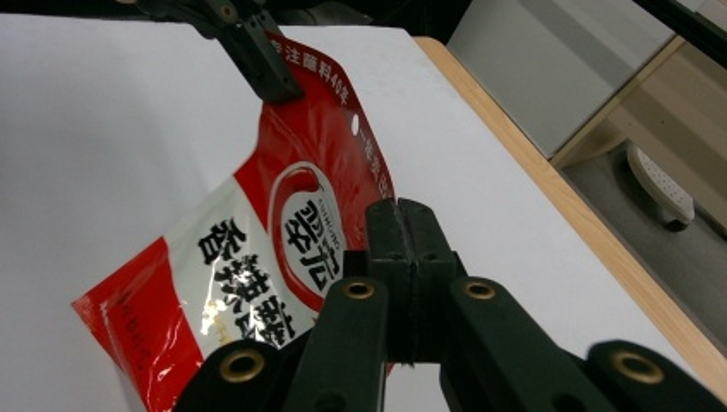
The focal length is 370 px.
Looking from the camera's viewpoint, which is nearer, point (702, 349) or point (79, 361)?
point (79, 361)

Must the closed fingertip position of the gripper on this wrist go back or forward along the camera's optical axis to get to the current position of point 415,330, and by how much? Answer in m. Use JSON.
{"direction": "back", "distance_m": 0.032}

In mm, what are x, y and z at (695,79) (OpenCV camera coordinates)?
(960, -363, 1069)

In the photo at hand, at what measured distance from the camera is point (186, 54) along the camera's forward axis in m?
0.39

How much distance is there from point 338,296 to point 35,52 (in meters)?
0.41

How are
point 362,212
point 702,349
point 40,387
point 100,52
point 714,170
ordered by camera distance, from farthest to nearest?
point 714,170 → point 702,349 → point 100,52 → point 40,387 → point 362,212

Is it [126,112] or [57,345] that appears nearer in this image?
[57,345]

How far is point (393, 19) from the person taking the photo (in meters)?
1.45

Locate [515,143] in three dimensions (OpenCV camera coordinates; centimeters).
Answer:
(21.0, -8.6, 51.3)

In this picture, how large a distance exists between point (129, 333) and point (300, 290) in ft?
0.33

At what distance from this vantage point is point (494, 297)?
6.9 centimetres

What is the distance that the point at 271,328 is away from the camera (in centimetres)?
19.1

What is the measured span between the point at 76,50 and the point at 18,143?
12.0 cm

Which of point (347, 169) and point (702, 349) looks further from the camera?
point (702, 349)

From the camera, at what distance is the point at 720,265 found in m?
1.52

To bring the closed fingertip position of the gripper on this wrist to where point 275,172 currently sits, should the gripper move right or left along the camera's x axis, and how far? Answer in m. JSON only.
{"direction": "left", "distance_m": 0.056}

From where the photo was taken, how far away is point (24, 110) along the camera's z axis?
291mm

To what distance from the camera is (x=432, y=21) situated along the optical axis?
143.1 centimetres

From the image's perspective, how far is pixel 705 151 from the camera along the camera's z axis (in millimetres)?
1090

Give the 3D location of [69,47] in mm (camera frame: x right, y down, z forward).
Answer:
(-273, -147, 343)

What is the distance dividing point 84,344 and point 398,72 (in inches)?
16.91

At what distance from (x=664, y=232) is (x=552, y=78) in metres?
0.82

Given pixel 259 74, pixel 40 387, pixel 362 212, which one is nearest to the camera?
pixel 362 212

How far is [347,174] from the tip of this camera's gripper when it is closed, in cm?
5.6

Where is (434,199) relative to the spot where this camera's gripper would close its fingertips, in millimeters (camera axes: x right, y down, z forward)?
(63, -12, 261)

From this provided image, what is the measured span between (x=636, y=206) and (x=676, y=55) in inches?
28.06

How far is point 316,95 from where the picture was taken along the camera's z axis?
17.2 cm
